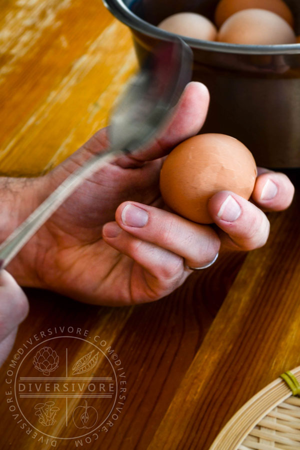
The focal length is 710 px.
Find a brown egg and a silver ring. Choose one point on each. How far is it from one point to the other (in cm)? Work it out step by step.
Brown egg: at (206, 173), depth ≈ 33.3 cm
Silver ring: at (204, 266), depth ≈ 36.5 cm
Gap across the image ≈ 4.6 cm
Depth gap = 36.5 - 33.3 = 3.2 cm
Straight-line distance = √(gap across the image² + depth gap²) = √(4.6² + 3.2²) = 5.6 cm
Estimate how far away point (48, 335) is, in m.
0.377
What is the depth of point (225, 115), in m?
0.392
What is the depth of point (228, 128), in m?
0.398
